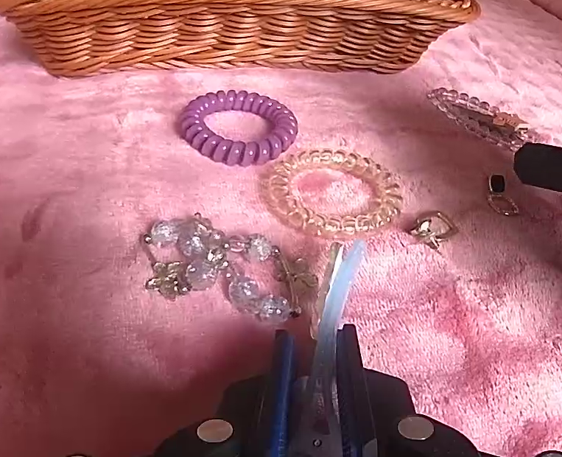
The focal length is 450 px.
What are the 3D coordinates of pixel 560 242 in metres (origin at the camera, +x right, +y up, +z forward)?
(0.125, -0.006, 0.177)

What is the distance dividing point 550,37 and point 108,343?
57.8cm

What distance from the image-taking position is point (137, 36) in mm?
217

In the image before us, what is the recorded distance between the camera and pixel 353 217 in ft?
0.563

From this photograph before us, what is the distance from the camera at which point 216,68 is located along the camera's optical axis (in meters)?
0.247

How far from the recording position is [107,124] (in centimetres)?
19.6

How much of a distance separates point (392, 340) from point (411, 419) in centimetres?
6.0

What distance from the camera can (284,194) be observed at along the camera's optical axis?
0.579ft

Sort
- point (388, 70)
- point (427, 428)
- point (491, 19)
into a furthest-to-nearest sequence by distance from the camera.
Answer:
point (491, 19), point (388, 70), point (427, 428)

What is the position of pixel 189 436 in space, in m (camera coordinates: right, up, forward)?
(-0.017, -0.037, 0.074)

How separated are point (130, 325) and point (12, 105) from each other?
15.3 centimetres

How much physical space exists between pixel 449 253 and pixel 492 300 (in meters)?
0.025

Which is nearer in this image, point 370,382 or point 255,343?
point 370,382

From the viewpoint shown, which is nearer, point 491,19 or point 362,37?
point 362,37

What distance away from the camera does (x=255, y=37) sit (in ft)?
0.782

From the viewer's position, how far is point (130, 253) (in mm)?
146

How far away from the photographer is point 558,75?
1.145 feet

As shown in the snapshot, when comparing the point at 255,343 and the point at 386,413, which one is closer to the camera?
the point at 386,413

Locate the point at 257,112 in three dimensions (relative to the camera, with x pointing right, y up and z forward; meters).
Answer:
(-0.012, 0.055, 0.212)

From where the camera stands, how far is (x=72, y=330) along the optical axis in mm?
122

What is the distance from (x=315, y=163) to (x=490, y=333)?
10.0 centimetres

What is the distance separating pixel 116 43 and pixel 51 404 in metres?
0.186

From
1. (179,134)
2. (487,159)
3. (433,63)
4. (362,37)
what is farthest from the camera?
(433,63)
